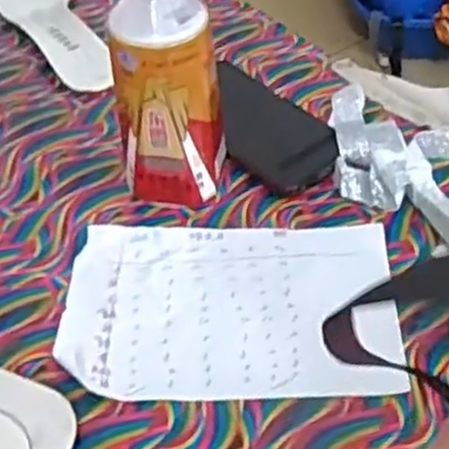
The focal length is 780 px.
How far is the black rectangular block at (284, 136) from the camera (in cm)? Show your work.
Edges: (217, 80), (337, 156)
Actual span ≈ 11.3 cm
Apparent span = √((337 − 217)² + (156 − 80)²) = 142 px
Distance from the camera = focal length × actual span ÷ apparent span = 780 × 11.3 ÷ 142 = 62.1 cm
